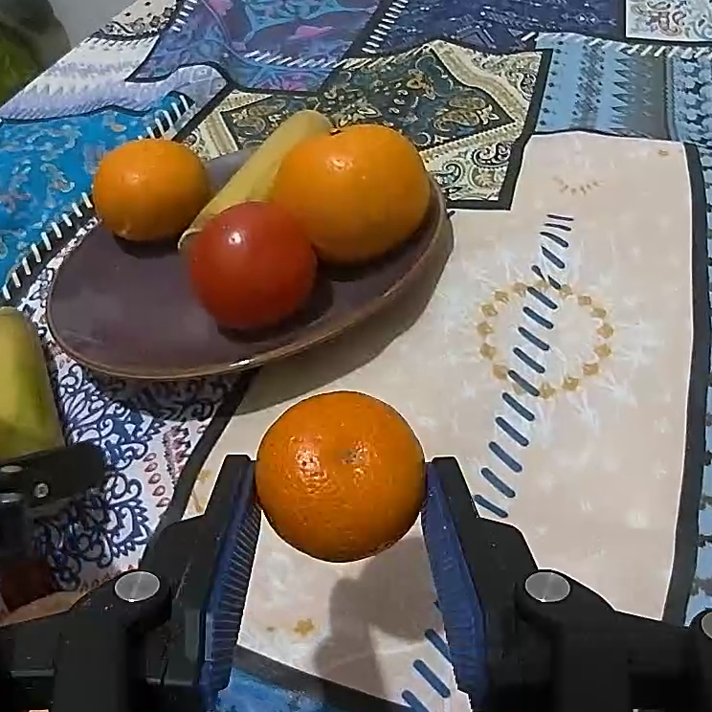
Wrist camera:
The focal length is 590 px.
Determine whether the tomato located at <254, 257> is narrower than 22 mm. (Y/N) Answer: N
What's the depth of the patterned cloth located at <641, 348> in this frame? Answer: 200 mm
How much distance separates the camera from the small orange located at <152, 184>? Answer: 280 mm
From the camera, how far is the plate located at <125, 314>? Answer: 267 mm
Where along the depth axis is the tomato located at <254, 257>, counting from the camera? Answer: 211 mm
